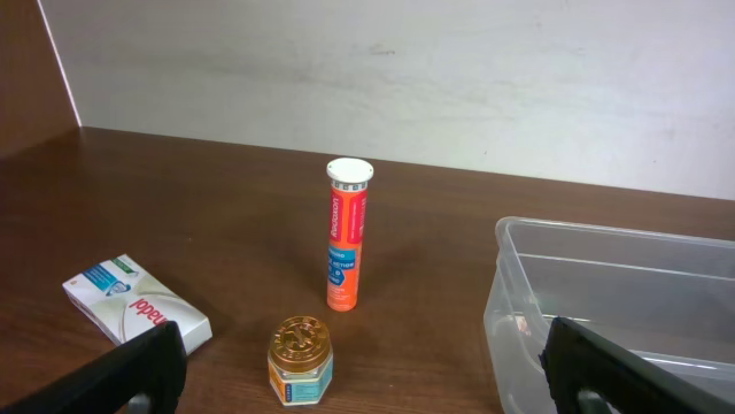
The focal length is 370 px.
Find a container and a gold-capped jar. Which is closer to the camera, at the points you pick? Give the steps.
Container: pixel (348, 170), depth ≈ 27.7 cm
Gold-capped jar: pixel (300, 351), depth ≈ 23.5 cm
Compare the depths: 23.5 < 27.7
Closer: gold-capped jar
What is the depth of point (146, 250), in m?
0.384
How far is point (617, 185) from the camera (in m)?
0.617
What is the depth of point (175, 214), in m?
0.445
